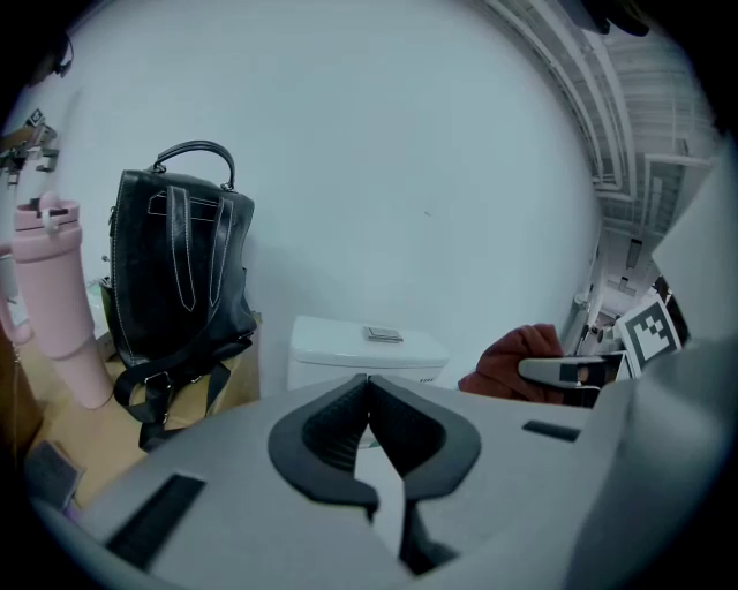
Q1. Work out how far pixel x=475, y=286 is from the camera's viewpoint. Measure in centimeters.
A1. 61.6 centimeters

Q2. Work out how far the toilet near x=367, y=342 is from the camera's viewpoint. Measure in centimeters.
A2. 33.9 centimeters

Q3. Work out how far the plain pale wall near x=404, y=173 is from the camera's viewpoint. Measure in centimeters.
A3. 42.4 centimeters

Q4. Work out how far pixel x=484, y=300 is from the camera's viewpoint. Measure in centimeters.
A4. 65.7 centimeters

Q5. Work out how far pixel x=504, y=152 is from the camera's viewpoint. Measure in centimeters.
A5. 48.0 centimeters

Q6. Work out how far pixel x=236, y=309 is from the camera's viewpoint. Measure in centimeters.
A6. 29.1 centimeters

